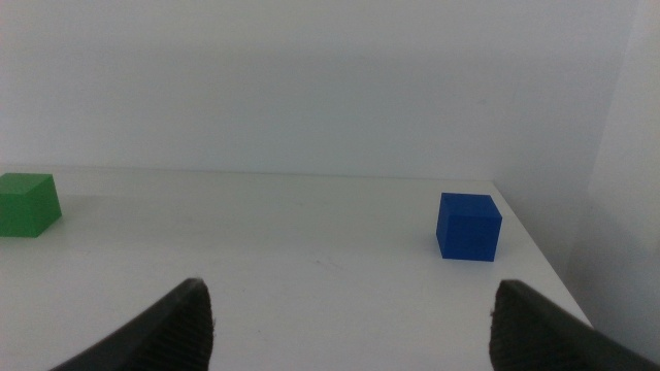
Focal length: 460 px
For the blue cube near column 470, row 216, the width is 6 centimetres.
The green cube near column 31, row 211 sits 49 centimetres from the camera.
A string stretched from the blue cube near column 470, row 216 to the green cube near column 31, row 211 would measure 45 centimetres.
